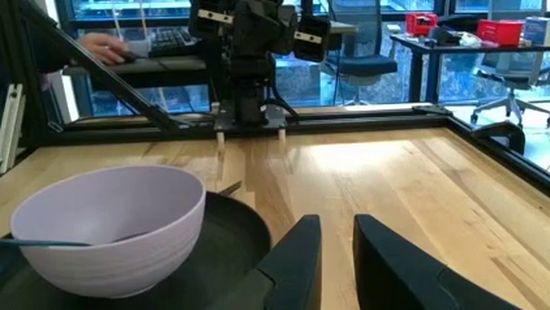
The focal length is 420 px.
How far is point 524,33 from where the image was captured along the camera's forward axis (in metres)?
2.43

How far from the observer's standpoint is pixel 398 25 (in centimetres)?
366.7

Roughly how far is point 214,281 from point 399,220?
8.70 inches

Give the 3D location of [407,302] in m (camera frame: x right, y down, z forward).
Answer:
(0.021, 0.024, 0.066)

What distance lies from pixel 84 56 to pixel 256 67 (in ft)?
0.93

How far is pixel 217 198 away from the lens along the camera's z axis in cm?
46.5

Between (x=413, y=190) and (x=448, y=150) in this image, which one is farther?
(x=448, y=150)

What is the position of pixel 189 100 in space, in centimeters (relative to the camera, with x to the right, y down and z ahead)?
(-24.2, -15.5, 122.8)

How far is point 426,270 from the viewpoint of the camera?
7.2 cm

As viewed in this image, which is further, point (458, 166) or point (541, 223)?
point (458, 166)

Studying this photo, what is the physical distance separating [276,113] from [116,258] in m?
0.52

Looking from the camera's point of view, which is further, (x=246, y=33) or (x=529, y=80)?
(x=529, y=80)

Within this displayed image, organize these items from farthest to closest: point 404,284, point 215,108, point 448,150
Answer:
point 215,108
point 448,150
point 404,284

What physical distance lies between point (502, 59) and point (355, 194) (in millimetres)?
3544

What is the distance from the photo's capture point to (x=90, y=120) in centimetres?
84.1

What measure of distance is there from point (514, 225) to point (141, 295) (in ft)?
1.27

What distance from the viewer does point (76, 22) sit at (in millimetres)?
3668

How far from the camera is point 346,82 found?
3.48 m

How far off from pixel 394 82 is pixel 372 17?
0.57 meters

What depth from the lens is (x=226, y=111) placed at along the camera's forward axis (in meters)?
0.81

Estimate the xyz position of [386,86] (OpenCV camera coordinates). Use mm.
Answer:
(952, -582, 3550)

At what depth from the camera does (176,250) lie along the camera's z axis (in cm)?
33.0

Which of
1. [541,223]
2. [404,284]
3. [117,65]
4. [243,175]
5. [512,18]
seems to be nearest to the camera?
[404,284]
